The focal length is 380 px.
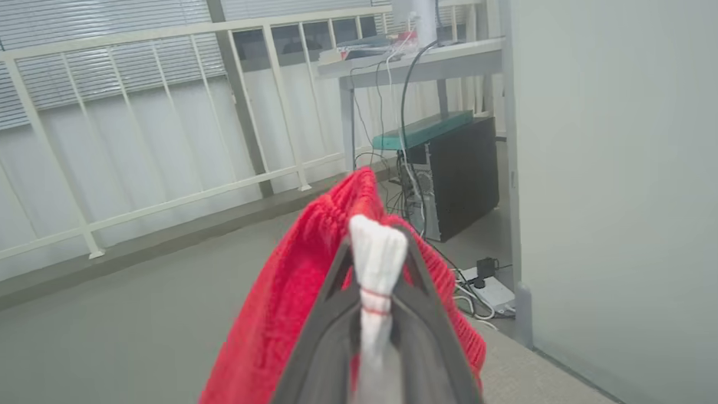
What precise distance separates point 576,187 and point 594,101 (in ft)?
0.49

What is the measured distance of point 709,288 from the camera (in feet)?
1.62

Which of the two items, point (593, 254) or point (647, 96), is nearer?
point (647, 96)

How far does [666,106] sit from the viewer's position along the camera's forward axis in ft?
1.53

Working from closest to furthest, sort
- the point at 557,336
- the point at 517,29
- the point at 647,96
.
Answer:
the point at 647,96, the point at 517,29, the point at 557,336

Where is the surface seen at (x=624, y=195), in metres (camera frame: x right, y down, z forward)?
(0.406, -0.009, 0.560)

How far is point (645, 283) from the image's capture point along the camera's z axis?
22.60 inches

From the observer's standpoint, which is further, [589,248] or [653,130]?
[589,248]

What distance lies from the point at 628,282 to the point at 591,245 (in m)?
0.08

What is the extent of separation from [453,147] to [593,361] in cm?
74.2

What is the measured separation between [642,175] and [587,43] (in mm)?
211

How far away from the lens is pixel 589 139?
58.2 centimetres

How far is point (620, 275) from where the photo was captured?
23.94 inches

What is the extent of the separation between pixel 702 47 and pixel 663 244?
0.28 meters

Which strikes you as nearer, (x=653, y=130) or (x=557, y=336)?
(x=653, y=130)

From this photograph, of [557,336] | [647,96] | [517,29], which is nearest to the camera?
[647,96]

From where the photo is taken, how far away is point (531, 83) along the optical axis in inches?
25.46

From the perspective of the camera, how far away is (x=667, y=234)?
52.2 cm

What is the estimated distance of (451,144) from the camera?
124.6 cm

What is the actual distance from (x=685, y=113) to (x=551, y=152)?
218 mm

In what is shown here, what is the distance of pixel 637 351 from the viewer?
0.62 metres

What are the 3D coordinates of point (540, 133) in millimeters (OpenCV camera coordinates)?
(327, -124, 663)

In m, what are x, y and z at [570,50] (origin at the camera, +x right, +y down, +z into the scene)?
(0.331, -0.237, 0.561)
